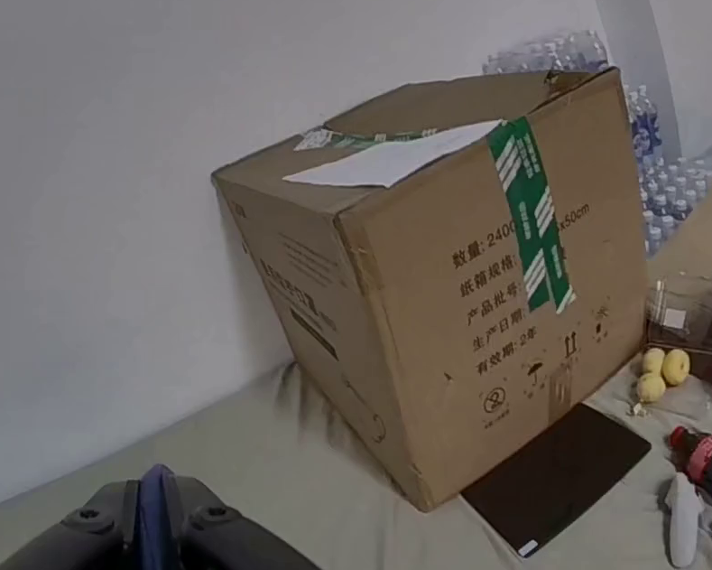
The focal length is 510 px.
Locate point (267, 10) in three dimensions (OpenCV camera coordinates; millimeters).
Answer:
(-159, -605, 1029)

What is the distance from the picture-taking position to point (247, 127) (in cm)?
107.3

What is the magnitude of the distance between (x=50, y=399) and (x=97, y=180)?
1.684ft

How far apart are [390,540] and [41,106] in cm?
100.3

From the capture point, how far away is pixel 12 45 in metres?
0.77

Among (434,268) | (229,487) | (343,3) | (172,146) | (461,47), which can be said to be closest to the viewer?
(434,268)

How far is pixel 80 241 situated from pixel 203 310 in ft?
1.05

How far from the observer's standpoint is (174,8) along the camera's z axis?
0.92 m

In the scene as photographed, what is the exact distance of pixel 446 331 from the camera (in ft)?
2.24

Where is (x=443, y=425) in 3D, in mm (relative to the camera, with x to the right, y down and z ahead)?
(134, 197, 734)

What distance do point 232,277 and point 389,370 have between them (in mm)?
601

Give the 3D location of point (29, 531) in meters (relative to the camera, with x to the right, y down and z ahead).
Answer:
(-0.648, 0.551, 0.857)

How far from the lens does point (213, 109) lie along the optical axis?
3.356ft

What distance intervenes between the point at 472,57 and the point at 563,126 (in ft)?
2.47

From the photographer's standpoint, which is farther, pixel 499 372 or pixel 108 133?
pixel 108 133

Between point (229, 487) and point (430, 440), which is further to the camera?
point (229, 487)

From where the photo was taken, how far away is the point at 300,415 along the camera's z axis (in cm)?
104.8

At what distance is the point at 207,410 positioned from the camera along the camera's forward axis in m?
1.15

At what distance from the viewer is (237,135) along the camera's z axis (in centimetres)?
106.6

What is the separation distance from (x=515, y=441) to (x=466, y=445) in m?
0.10

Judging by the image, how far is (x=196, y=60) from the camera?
3.206 ft

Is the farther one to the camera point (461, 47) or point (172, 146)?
point (461, 47)

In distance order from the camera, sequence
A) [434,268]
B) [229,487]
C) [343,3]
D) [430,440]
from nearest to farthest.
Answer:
[434,268] < [430,440] < [229,487] < [343,3]
